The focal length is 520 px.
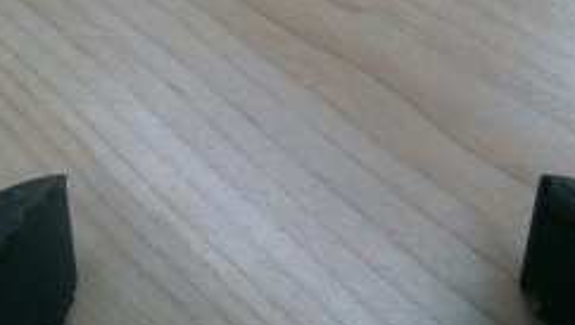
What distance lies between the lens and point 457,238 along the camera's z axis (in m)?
0.108

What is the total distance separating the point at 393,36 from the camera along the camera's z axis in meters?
0.134

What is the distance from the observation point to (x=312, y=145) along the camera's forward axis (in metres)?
0.118

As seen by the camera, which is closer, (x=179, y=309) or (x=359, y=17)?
(x=179, y=309)

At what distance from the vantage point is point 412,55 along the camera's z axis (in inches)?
5.16

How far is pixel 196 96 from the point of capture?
123 mm

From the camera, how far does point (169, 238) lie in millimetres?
106

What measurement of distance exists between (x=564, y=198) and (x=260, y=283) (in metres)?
0.055

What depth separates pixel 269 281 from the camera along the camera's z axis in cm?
10.3

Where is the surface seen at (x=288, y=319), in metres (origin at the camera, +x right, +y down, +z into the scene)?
(0.000, 0.030, 0.099)

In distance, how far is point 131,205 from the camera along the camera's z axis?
0.109 meters

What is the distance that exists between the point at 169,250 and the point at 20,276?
3.8cm

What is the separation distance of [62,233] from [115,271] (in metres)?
0.023

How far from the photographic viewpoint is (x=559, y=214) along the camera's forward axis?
0.081m

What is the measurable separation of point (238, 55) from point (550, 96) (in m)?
0.075

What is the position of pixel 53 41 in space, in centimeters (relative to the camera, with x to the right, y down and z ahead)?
(-6.0, -3.1, 13.0)

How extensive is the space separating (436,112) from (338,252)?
0.042 metres

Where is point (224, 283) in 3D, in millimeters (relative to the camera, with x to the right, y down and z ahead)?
(-13, 24, 102)
